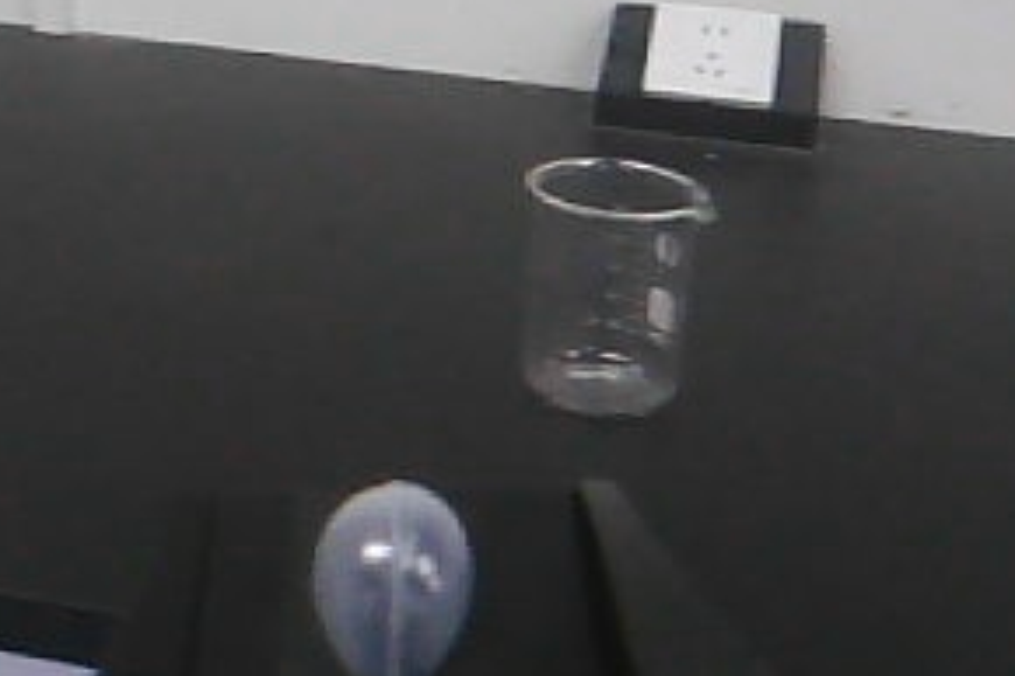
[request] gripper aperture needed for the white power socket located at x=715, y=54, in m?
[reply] 0.087 m
